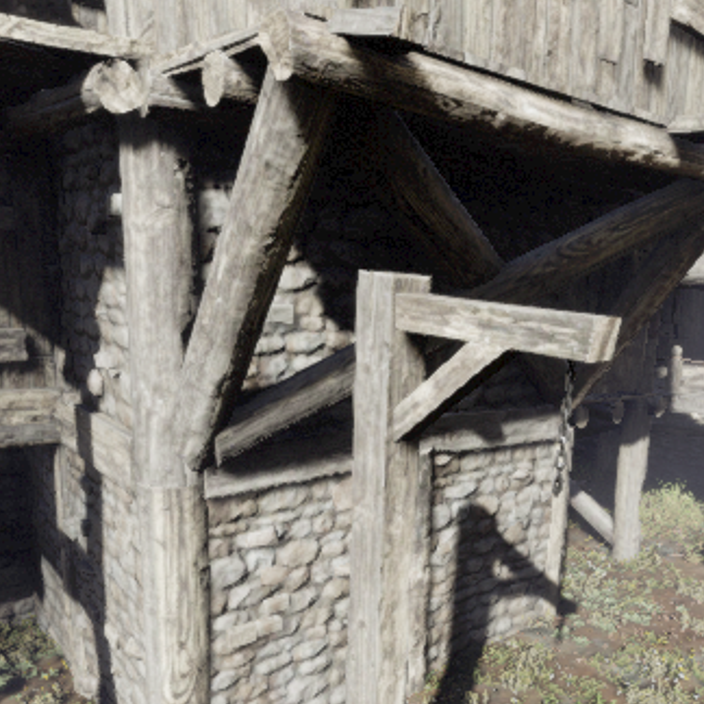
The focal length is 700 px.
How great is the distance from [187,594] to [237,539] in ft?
2.01

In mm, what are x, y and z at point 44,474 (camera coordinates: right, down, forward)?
(-3611, 1540, 8760)

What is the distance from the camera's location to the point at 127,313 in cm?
607

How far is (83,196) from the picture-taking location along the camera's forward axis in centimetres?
671

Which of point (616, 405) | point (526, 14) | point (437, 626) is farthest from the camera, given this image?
point (616, 405)

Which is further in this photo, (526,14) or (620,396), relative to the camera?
(620,396)

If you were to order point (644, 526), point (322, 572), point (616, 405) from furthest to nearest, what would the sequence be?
1. point (644, 526)
2. point (616, 405)
3. point (322, 572)

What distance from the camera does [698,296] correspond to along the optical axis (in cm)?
1365

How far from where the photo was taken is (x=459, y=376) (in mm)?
3512

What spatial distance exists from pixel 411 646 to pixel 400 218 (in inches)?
184

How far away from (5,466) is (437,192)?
288 inches

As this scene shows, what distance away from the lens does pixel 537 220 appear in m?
7.89

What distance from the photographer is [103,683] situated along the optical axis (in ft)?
25.0

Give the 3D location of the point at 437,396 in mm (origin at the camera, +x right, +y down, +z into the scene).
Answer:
(463, 248, 3637)

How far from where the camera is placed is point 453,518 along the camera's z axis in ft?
24.7

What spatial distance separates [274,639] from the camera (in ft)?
20.9

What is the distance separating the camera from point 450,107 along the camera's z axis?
4184 mm

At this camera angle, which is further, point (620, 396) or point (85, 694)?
point (620, 396)

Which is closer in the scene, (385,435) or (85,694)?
(385,435)

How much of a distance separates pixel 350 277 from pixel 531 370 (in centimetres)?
224

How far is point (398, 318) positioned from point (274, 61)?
136 centimetres

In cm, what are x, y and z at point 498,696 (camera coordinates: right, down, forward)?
(163, 386, 714)

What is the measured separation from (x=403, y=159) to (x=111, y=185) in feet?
8.69
